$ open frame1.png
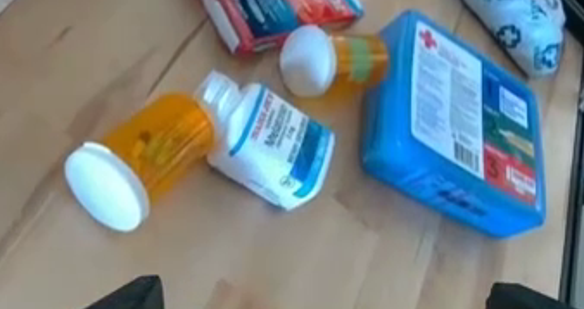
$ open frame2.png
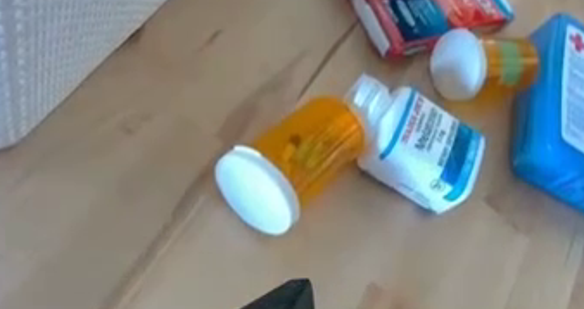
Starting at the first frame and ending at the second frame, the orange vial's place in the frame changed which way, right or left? right
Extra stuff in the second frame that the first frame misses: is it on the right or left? left
